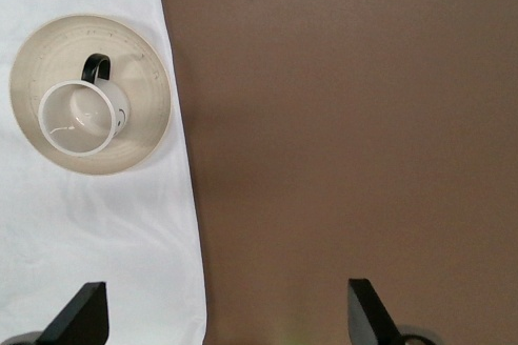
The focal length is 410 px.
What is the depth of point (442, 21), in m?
0.58
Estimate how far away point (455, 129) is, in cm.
61.3
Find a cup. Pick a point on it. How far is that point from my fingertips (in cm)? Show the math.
Where the fingertips would meet: pixel (228, 287), depth ~ 16.4 cm
Cup: pixel (82, 114), depth ~ 59.0 cm
Forward = object depth - fingertip depth = 59.0 - 16.4 = 42.6 cm
Right of the fingertips ~ -24.0 cm
Down from the fingertips ~ -9.7 cm
Straight-line distance = sqrt(forward**2 + right**2 + down**2) = sqrt(42.6**2 + (-24.0)**2 + (-9.7)**2) = 49.8 cm
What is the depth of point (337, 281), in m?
0.67
